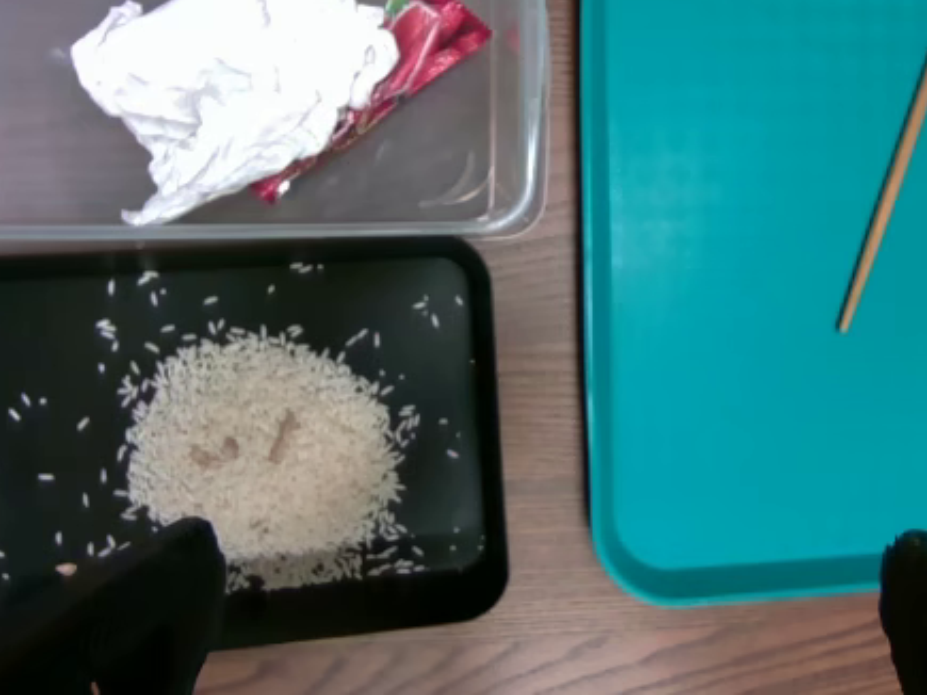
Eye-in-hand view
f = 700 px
Q1. On which side, left or right, of the fingers is the teal tray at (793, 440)?
A1. right

Q2. Could you work out how far sideways the hand must move to line up with the rice at (290, 485), in inches?
A2. left by 5

Q3. What distance along the pointing axis separates the jaws from the rice at (290, 485), in inches?
A3. 8

Q4. Could you estimate how far the teal tray is from the camera, in inches?
A4. 15

